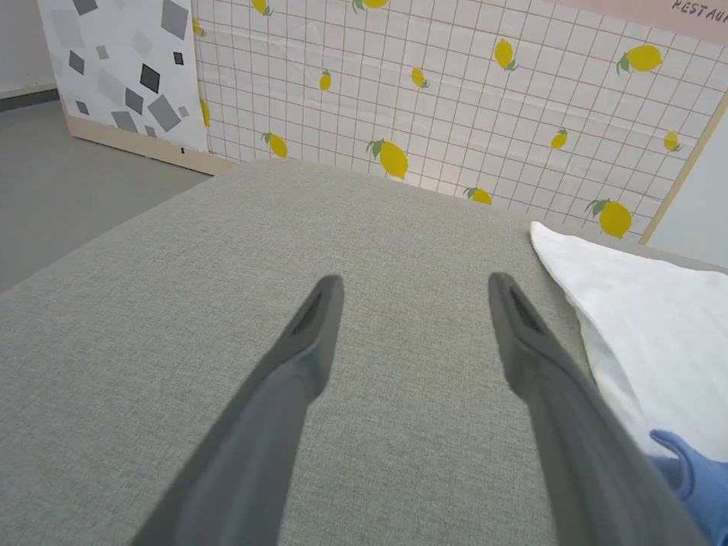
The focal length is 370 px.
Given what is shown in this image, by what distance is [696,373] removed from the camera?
0.254 meters

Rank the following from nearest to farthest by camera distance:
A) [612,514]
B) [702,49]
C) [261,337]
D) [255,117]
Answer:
[612,514] → [261,337] → [702,49] → [255,117]

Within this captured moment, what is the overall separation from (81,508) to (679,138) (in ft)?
3.553

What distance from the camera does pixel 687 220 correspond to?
96.5 cm

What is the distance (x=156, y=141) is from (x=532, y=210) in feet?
3.900

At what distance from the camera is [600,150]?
809 millimetres

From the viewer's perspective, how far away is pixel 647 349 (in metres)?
0.269

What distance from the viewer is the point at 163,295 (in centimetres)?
28.4

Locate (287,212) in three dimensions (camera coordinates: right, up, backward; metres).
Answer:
(-0.079, 0.064, -0.397)

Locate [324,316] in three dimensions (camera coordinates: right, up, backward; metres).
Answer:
(-0.010, -0.011, -0.096)

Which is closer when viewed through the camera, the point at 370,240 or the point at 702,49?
the point at 370,240

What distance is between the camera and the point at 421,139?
3.102 feet

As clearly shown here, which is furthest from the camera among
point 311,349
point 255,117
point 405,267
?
point 255,117

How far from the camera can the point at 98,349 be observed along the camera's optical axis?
0.241 metres

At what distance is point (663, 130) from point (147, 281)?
99.6cm

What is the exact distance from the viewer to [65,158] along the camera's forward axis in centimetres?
128.0

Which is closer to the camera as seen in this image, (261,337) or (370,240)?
(261,337)

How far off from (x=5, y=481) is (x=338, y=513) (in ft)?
0.515

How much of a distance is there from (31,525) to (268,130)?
1.062 metres

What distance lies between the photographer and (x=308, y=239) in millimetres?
356

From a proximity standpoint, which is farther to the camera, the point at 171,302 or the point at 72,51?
the point at 72,51

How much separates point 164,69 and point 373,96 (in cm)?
62.3

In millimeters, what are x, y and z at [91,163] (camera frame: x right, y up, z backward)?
(-888, 360, -1265)
